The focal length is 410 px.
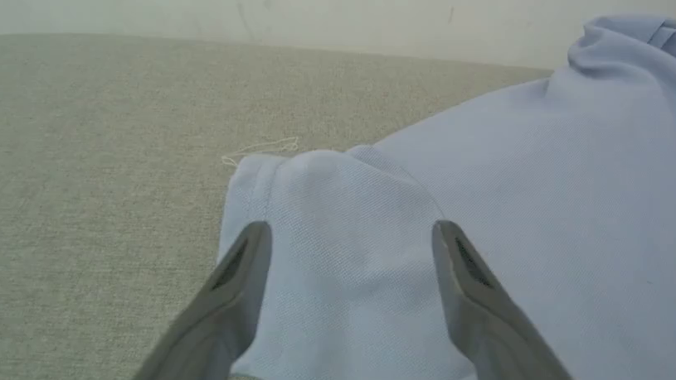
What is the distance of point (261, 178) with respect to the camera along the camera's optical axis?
0.190 meters

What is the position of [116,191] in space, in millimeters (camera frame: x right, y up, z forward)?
(-118, -1, 226)

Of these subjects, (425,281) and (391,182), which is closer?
(425,281)

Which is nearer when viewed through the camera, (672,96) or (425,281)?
(425,281)

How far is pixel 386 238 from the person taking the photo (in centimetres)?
18.8

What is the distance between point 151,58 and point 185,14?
0.210 m

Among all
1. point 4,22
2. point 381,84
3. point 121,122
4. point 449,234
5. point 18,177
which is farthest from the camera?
point 4,22

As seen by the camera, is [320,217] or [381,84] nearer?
[320,217]

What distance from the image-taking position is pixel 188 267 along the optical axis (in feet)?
0.637

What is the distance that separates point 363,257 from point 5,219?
18.0cm

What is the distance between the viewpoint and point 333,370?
162 mm

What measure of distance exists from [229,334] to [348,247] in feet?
0.343

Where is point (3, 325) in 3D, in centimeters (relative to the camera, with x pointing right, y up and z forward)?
(-13.6, -5.6, 17.4)

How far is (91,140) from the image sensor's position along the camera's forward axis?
259 mm

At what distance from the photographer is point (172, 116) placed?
0.920 ft

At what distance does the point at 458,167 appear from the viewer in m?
0.224

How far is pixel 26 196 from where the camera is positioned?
22.3 centimetres

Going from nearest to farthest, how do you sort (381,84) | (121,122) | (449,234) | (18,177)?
(449,234) < (18,177) < (121,122) < (381,84)

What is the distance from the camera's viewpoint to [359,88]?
0.329 meters

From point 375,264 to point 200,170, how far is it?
0.121 meters

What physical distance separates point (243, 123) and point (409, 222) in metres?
0.140

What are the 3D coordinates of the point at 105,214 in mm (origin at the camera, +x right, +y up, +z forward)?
(-117, -12, 215)

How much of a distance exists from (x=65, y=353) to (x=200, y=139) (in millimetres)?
136
